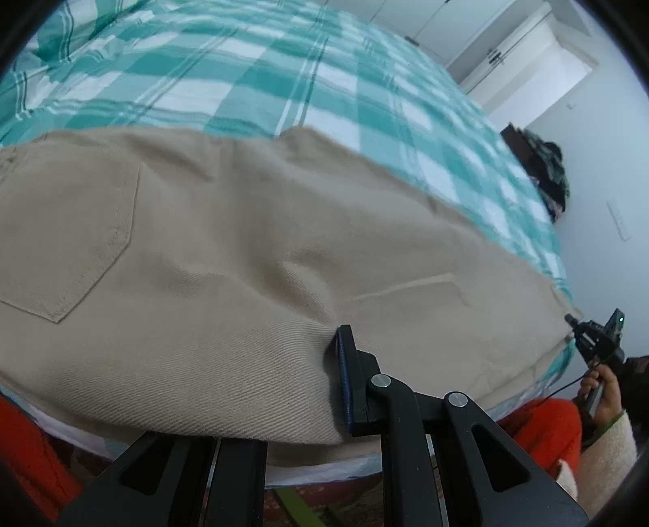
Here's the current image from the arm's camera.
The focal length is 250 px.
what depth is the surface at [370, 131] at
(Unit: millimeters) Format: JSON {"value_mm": 296}
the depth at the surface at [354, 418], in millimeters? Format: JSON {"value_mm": 68}
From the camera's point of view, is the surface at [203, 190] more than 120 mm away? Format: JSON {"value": true}
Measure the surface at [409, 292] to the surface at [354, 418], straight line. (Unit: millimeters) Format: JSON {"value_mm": 148}
